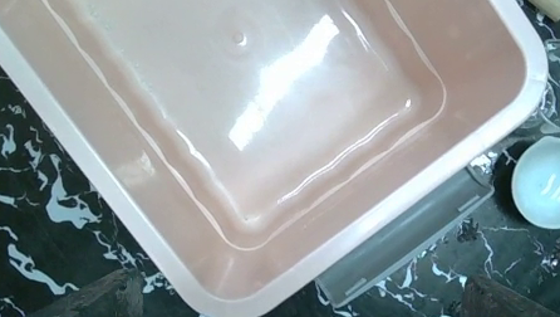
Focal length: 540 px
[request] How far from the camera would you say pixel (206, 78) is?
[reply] Approximately 15.8 inches
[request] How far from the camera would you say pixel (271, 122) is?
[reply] Approximately 15.8 inches
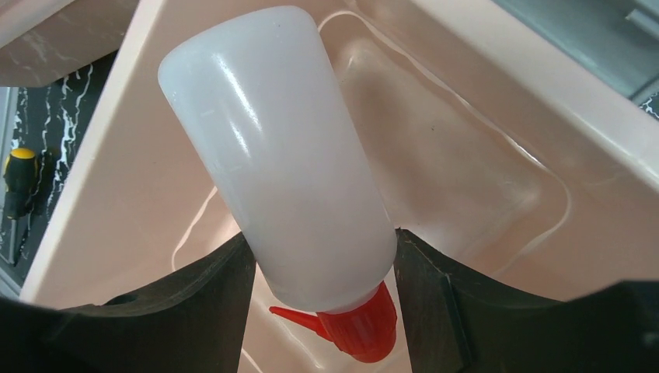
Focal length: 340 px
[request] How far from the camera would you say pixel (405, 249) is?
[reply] Approximately 4.8 inches
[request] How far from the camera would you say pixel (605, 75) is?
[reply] Approximately 7.6 inches
